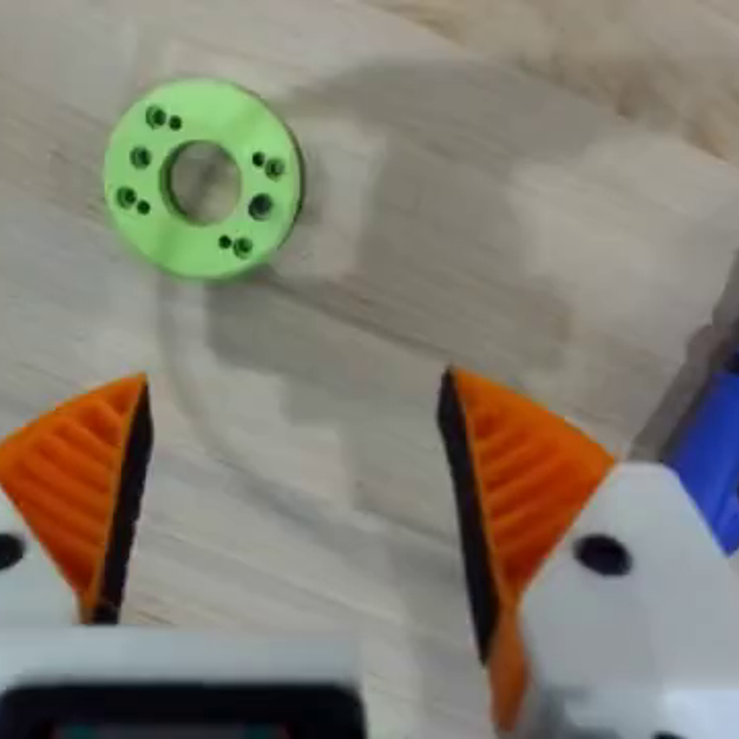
how wide the lime-green disc seen at [193, 111] is?
Answer: 8.8 centimeters
